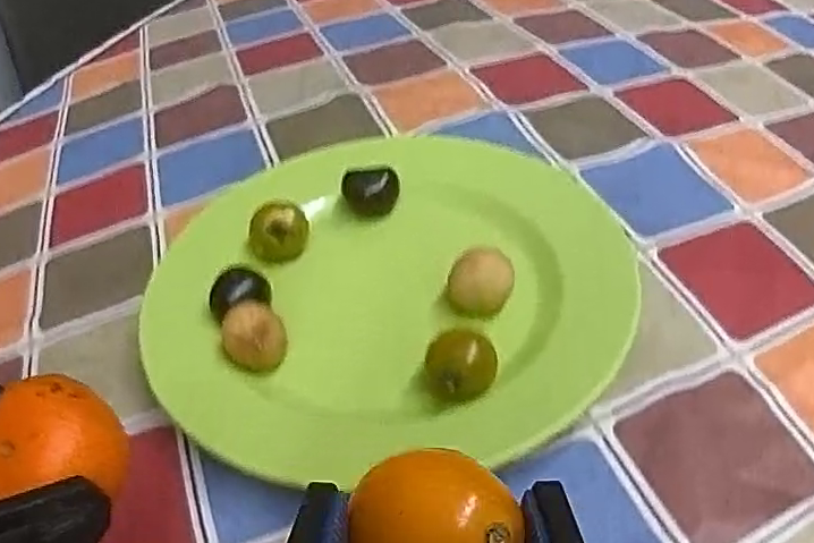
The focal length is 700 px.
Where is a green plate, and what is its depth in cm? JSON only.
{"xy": [363, 306], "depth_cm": 31.0}
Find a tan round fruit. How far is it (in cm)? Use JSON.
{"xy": [482, 276], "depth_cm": 29.0}
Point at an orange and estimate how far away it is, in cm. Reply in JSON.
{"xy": [432, 526], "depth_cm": 11.0}
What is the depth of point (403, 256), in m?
0.33
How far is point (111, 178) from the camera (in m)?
0.42
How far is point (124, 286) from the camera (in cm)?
33.8
